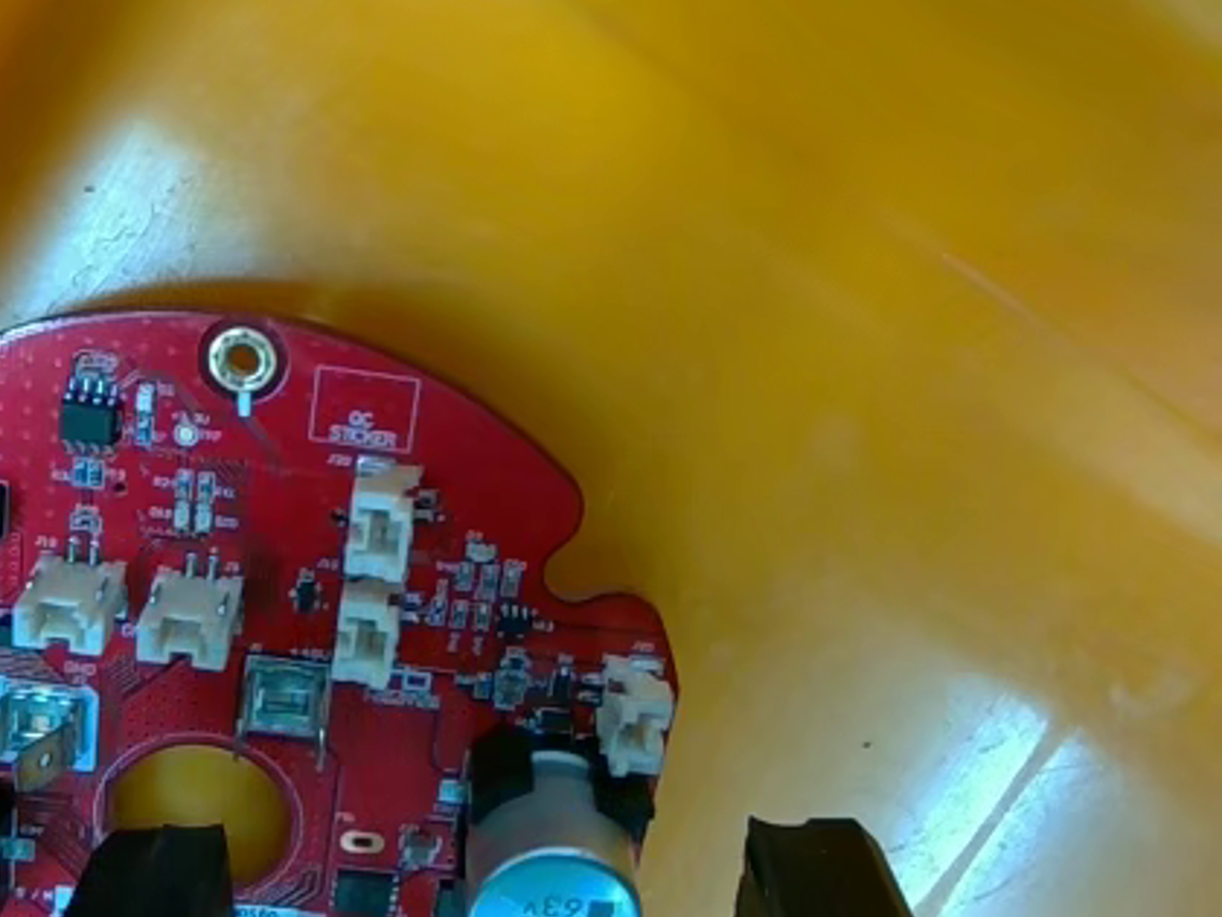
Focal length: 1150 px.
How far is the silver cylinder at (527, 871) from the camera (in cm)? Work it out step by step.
Real size ≈ 1.5 cm
Opposite edges: (466, 871), (632, 871)
Size in pixels = 632 - 466 = 166 px
Distance = focal length * real size / size in pixels = 1150 * 1.5 / 166 = 10.4 cm
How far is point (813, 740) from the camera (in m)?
0.125
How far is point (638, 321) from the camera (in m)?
0.118
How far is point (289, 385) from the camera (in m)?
0.103
